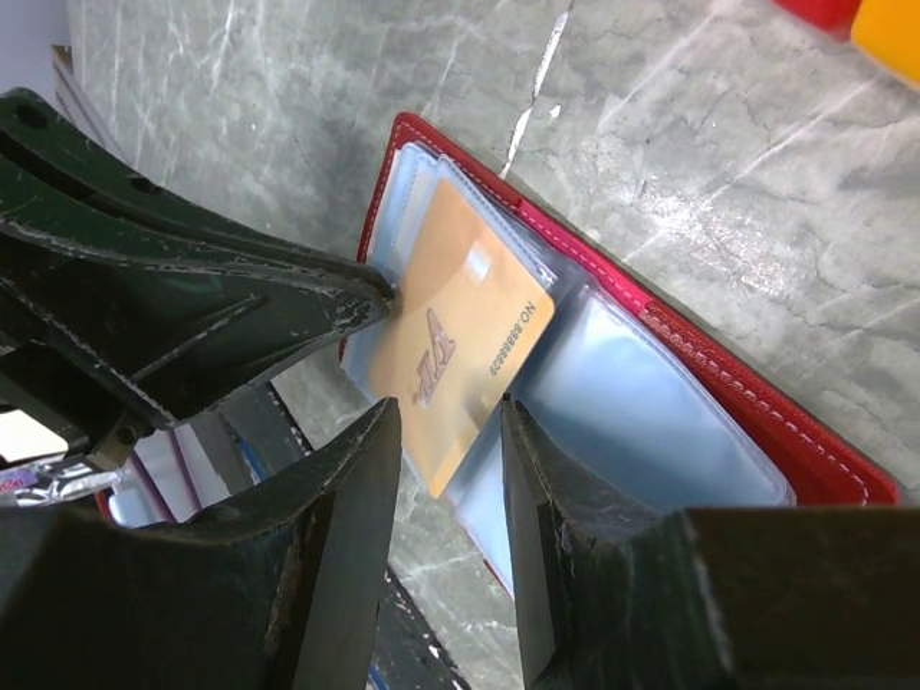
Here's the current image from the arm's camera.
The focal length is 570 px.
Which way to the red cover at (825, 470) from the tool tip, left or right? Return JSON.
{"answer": "right"}
